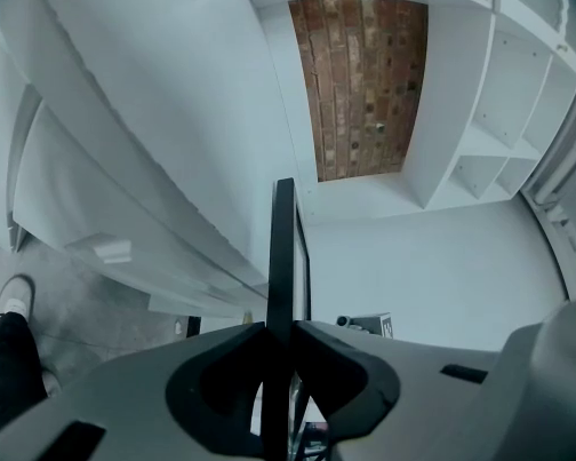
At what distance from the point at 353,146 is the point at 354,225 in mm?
373

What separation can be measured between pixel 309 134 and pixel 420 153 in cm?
45.2

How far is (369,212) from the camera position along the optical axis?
0.671 metres

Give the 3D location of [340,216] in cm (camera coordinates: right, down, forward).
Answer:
(21.2, -5.6, 69.1)

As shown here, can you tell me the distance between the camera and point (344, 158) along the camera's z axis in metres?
0.786

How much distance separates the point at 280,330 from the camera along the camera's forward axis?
0.096 metres

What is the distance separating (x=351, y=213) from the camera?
687 mm

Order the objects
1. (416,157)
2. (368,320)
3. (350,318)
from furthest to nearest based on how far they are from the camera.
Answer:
(416,157), (350,318), (368,320)

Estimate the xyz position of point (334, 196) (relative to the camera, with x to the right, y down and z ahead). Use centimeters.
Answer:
(20.7, -15.3, 75.2)

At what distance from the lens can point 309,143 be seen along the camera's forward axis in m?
0.619

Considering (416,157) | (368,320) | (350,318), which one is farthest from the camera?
(416,157)

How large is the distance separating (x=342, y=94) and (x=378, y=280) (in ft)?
2.442

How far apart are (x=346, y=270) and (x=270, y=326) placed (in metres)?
0.637

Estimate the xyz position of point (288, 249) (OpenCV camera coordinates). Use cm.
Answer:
(0.0, 1.4, 12.1)

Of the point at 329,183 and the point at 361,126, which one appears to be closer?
the point at 361,126

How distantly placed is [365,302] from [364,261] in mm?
177

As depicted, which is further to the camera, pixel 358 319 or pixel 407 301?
pixel 407 301

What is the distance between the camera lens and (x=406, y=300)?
64.3cm

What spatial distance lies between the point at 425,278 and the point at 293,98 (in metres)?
0.876

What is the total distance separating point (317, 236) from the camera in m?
0.692

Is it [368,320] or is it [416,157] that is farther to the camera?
[416,157]

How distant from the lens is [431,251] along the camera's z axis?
0.631 metres

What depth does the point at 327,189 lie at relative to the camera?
78.0 cm
